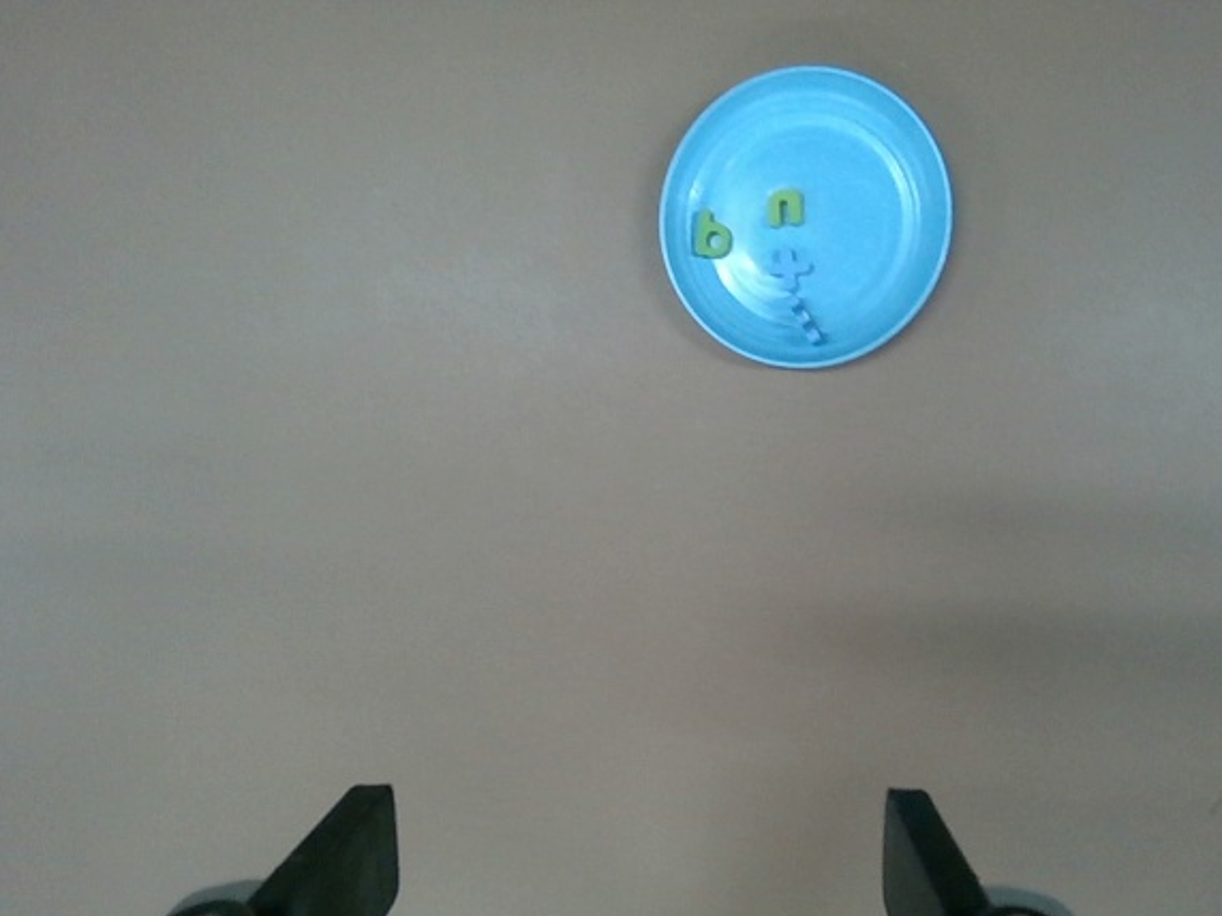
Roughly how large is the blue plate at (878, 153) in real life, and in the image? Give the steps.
True size ≈ 20.1 cm
Edge pixels: (805, 67), (805, 369)
Apparent size = 369 − 67 = 302 px
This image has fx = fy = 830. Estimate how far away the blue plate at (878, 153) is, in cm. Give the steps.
Depth = focal length × true size ÷ apparent size = 830 × 20.1 ÷ 302 = 55.2 cm
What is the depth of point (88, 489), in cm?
67.1
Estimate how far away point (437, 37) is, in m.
0.591
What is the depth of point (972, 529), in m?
0.618
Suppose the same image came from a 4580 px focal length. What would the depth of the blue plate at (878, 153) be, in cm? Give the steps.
Depth = focal length × true size ÷ apparent size = 4580 × 20.1 ÷ 302 = 304.8 cm
